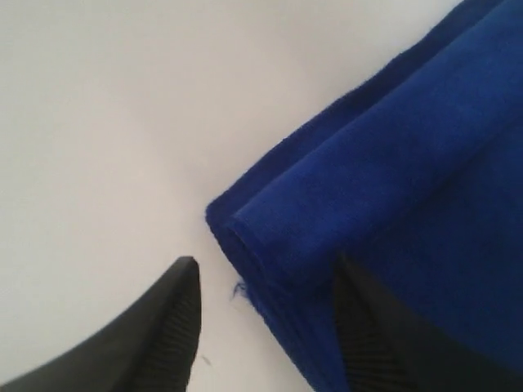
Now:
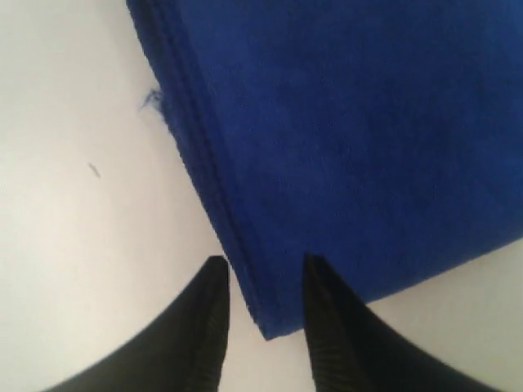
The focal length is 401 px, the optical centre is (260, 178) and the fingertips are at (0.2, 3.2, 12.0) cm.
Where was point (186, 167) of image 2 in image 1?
[277, 339]
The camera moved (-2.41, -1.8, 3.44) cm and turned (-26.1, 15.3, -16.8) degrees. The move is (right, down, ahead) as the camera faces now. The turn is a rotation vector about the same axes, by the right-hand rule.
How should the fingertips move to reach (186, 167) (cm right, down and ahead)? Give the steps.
In image 1: (277, 339)
Lens distortion: small
With the camera's turn undone = (277, 339) rotated by (26.1, -15.3, 16.8) degrees = (151, 134)
Shift in x = 151 − 186 = -35 px
Pixels from centre = 151 − 260 = -109 px
Depth = (focal length × move right − pixels from centre × move ahead) / shift = (401 × (-2.41) − (-109) × 3.44) / (-35) = (-966.41 − (-374.96)) / (-35) = -591.45 / (-35) = 16.9 cm
Right of the camera = (x − centre x) × depth / focal length = (186 − 260) × 16.9 / 401 = -3.1 cm
Down from the camera = (y − centre y) × depth / focal length = (167 − 178) × 16.9 / 401 = -0.5 cm
From the fingertips = (right, down, depth) − fingertips = (-3.1, -0.5, 16.9) − (0.2, 3.2, 12.0) = (-3.3, -3.7, 4.9) cm
Between the fingers? no
